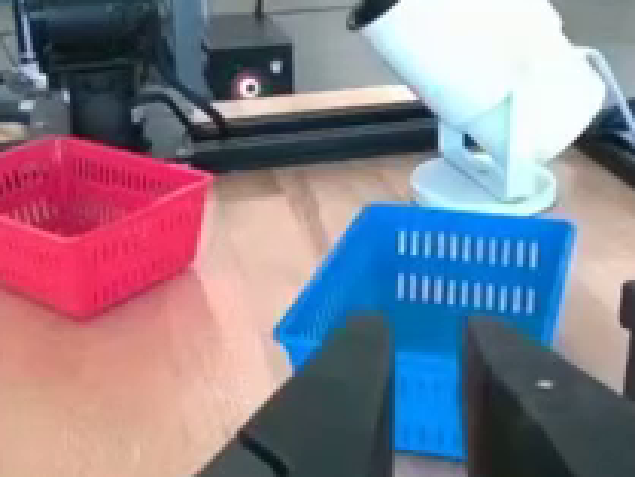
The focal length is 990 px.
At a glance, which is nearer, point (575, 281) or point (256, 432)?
point (256, 432)

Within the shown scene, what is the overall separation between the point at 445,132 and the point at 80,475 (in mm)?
383

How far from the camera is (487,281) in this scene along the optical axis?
52.1 cm

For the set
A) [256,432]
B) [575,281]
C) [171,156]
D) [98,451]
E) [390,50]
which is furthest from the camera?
[171,156]

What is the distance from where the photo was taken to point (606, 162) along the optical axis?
0.729 meters

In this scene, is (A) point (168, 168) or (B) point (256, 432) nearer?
(B) point (256, 432)

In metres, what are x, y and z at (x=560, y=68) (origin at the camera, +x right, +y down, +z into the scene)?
(0.157, -0.110, 0.626)

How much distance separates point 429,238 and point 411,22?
5.87 inches

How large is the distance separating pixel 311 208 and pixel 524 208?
0.146m

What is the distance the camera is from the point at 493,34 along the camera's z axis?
0.601 metres

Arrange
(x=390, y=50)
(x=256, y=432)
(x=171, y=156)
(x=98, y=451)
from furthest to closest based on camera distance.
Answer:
(x=171, y=156) > (x=390, y=50) > (x=98, y=451) > (x=256, y=432)

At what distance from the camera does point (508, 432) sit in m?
0.087

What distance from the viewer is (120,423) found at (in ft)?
1.514

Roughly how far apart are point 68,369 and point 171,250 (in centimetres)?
10.5

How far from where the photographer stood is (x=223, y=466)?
0.070m

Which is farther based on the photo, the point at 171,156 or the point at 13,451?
the point at 171,156

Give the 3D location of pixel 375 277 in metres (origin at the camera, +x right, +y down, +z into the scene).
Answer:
(0.031, 0.020, 0.528)

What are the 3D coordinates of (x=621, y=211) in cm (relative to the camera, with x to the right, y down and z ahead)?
(20.5, -1.9, 65.9)

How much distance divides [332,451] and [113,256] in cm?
48.5

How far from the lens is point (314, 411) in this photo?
0.079 metres

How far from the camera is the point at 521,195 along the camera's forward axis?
655mm

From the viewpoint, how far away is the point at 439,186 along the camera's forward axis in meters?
0.689

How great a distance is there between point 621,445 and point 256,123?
74.0 centimetres
